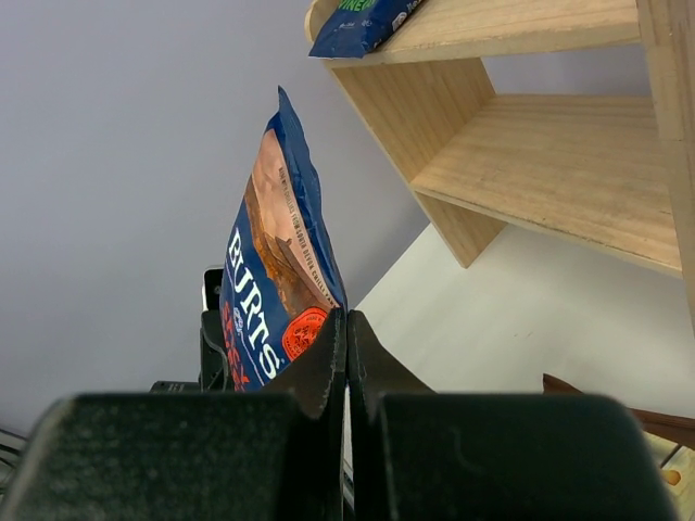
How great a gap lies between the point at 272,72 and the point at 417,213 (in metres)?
0.418

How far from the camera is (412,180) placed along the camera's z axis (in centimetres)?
63.3

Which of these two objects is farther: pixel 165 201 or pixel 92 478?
pixel 165 201

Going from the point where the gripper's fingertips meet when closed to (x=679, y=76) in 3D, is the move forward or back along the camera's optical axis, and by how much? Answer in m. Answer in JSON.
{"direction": "forward", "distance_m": 0.070}

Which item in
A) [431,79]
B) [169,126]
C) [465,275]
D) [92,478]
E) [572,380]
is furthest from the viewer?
[465,275]

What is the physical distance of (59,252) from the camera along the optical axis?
0.613 meters

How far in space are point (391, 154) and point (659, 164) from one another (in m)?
0.317

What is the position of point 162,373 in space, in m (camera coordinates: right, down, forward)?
(-0.337, 0.194, 0.751)

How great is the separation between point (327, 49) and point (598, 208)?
12.92 inches

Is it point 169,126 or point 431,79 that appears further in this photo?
point 169,126

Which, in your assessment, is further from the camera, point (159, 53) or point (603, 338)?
point (159, 53)

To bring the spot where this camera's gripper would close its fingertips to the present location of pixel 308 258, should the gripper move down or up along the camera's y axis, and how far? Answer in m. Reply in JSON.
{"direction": "up", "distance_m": 0.022}

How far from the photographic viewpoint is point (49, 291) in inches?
24.51

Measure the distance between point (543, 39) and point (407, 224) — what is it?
665mm

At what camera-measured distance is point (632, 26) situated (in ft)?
0.704

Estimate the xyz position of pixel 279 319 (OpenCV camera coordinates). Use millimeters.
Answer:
(-30, 22, 176)

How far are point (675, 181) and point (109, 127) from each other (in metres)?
0.654

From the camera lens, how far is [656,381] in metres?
0.484

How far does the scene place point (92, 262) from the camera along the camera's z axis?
0.639 metres

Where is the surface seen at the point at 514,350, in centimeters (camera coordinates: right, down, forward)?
(23.3, 12.2, 60.8)

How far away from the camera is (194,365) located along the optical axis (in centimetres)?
77.9

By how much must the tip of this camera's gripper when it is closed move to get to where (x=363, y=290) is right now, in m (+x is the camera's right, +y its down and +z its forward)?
(0.027, 0.035, 0.773)

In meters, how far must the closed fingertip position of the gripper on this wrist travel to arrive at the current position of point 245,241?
0.075

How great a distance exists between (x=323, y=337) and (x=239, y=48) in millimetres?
654

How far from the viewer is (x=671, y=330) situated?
1.663ft

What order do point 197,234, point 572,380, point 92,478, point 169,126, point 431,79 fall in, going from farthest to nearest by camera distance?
point 197,234 → point 169,126 → point 431,79 → point 572,380 → point 92,478

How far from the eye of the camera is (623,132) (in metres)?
0.454
